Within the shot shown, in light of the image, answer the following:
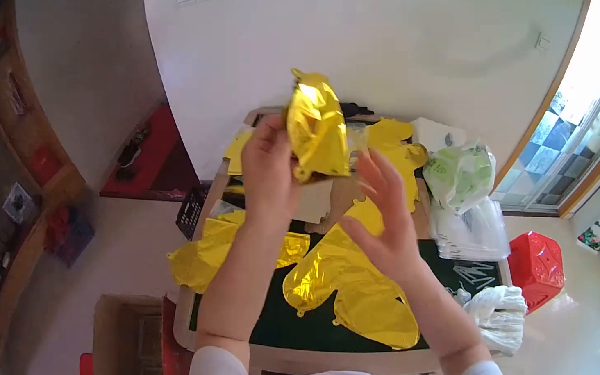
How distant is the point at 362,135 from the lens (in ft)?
3.017

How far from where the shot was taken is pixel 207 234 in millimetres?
636

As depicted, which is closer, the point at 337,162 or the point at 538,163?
the point at 337,162

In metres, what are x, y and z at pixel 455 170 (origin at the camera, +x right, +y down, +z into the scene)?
(0.463, -0.056, 0.654)

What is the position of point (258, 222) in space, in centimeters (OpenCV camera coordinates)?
(-4.1, 3.4, 24.5)

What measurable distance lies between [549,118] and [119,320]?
8.156ft

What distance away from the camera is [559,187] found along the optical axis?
1.458 meters

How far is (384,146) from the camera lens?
0.864 metres

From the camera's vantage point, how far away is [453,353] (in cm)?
24.7

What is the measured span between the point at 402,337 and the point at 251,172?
54.3cm

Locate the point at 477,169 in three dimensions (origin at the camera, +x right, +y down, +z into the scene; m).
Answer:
(0.599, -0.071, 0.703)

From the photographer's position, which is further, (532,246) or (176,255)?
(532,246)

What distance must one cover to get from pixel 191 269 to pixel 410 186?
0.706 m

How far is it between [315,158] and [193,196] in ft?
5.029

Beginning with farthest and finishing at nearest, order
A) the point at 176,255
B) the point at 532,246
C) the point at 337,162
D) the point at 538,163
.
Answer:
the point at 538,163
the point at 532,246
the point at 176,255
the point at 337,162

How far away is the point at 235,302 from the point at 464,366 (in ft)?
1.108

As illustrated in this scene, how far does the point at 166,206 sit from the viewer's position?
193.2 centimetres

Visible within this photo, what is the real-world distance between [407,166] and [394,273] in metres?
0.647

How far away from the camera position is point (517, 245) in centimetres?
86.2

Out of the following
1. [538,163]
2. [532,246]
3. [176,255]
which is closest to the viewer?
[176,255]

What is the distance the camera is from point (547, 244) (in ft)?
2.679

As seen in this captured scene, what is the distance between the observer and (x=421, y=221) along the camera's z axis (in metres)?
0.676
